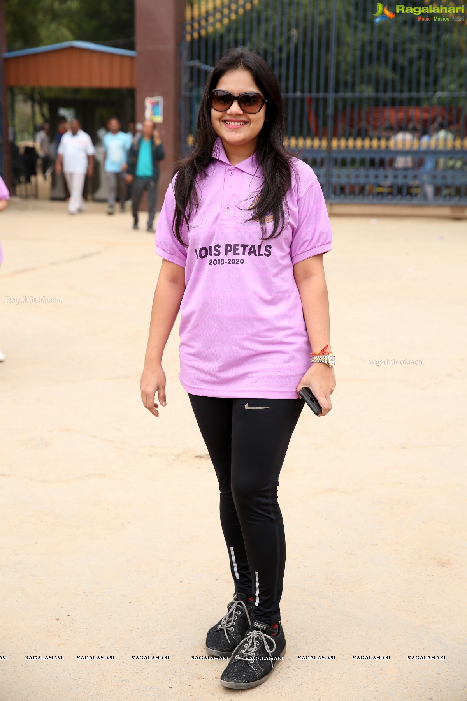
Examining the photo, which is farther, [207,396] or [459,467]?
[459,467]

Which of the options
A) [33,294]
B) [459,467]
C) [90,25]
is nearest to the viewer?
[459,467]

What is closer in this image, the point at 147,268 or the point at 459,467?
the point at 459,467

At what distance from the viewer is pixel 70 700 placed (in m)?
2.24

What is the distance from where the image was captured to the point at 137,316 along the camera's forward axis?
6.86 m

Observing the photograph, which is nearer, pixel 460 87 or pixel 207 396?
pixel 207 396

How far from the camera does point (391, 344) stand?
5.95 metres

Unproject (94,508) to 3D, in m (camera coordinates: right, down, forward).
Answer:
(-0.60, 0.68, 3.41)

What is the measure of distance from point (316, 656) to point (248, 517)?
56 centimetres

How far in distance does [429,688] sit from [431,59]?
43.7 ft

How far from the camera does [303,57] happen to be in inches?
906

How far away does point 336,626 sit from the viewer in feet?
8.61

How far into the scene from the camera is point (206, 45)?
67.7 feet

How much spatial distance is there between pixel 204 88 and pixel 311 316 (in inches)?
28.4

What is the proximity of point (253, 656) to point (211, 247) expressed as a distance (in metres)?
1.21

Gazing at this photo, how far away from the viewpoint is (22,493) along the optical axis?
11.6 ft

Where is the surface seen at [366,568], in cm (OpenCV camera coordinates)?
(50, 82, 296)

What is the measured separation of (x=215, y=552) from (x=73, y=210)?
13.1m

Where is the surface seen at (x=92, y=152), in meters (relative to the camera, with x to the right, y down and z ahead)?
(-2.66, -3.74, 14.94)

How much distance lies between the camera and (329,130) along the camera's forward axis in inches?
573

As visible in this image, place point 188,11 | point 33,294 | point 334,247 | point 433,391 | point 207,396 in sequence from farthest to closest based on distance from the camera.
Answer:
point 188,11 → point 334,247 → point 33,294 → point 433,391 → point 207,396

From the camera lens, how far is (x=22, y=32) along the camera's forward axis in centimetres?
2291

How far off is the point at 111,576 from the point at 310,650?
2.60ft
